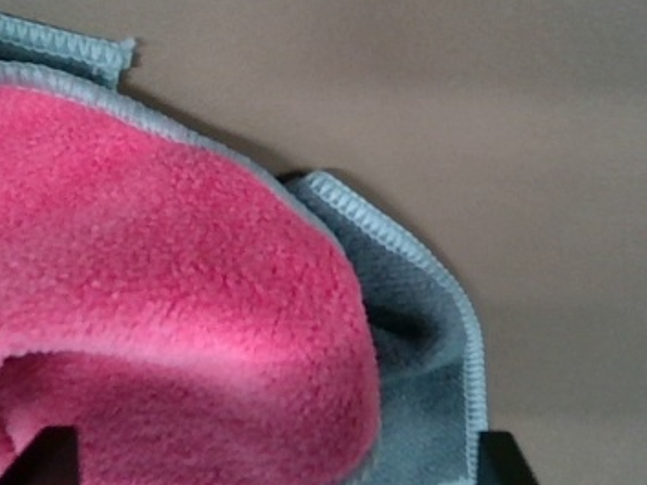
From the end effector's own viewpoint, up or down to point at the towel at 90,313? Up
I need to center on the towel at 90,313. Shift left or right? Left
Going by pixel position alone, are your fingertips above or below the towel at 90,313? Below
